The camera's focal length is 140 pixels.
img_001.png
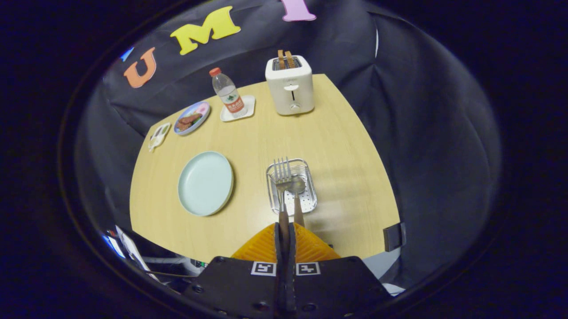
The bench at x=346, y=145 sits 35 cm from the camera.
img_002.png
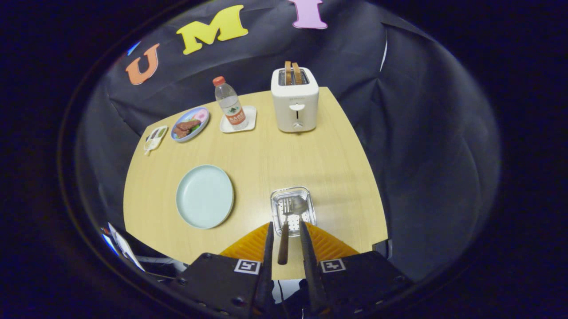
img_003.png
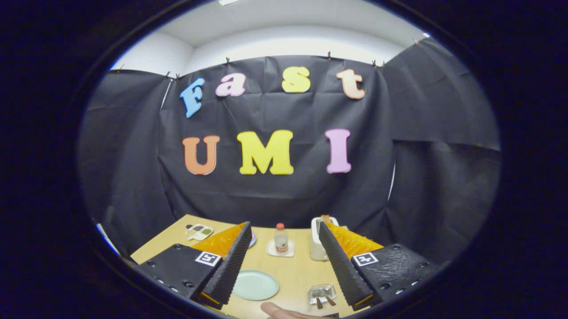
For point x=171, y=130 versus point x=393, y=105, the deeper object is point x=171, y=130.
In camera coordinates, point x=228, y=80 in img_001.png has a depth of 32 cm.
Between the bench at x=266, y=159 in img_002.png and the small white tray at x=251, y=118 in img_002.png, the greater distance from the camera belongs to the small white tray.
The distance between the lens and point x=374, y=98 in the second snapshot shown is 65 cm.
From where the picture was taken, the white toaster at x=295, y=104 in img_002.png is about 32 cm away.
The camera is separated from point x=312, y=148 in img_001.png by 36 cm.
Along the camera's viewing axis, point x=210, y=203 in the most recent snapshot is 91 cm out.
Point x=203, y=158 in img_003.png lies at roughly 89 cm from the camera.
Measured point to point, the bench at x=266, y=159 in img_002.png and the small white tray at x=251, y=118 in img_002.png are 21 cm apart.
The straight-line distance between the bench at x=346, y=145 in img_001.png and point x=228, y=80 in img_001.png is 40 cm.
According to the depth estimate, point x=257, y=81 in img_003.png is 85 cm from the camera.
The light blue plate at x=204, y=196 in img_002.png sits 35 cm from the camera.
